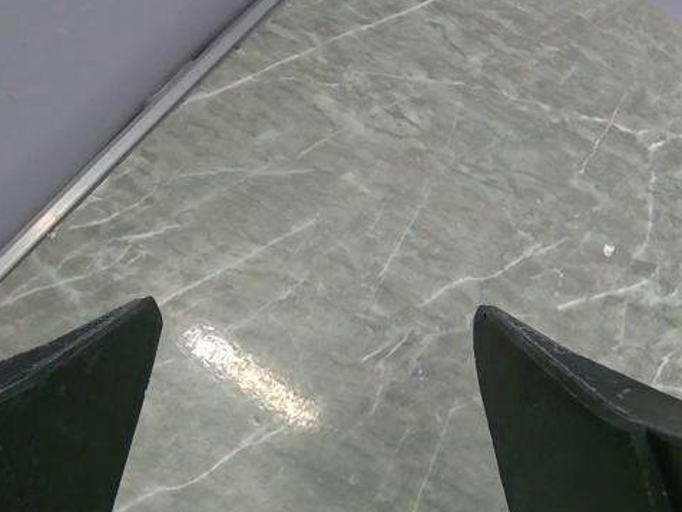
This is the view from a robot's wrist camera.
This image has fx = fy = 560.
How far from the surface at x=433, y=399 is the surface at x=348, y=276?
(a) 40 mm
(b) 62 mm
(c) 98 mm
(d) 154 mm
Answer:
(c) 98 mm
Tell me the distance from the viewpoint to the surface at x=433, y=399.
(a) 246 mm
(b) 365 mm
Answer:
(b) 365 mm
Can you estimate how far the surface at x=12, y=387 is from the surface at x=500, y=223?
(a) 656 mm
(b) 1138 mm
(c) 1973 mm
(d) 378 mm
Answer:
(d) 378 mm
What's the distance to the surface at x=348, y=276 from the camera position?
(a) 385 mm
(b) 166 mm
(c) 253 mm
Answer:
(a) 385 mm
How much farther than the surface at x=12, y=387 is the surface at x=414, y=343 from the camera?
(a) 595 mm
(b) 1220 mm
(c) 290 mm
(d) 141 mm
Answer:
(c) 290 mm
Let me know the depth of the surface at x=330, y=210.
(a) 922 mm
(b) 400 mm
(c) 1400 mm
(d) 608 mm
Answer:
(b) 400 mm
please estimate depth for the surface at x=500, y=223
(a) 420 mm
(b) 114 mm
(c) 272 mm
(d) 176 mm
Answer:
(a) 420 mm
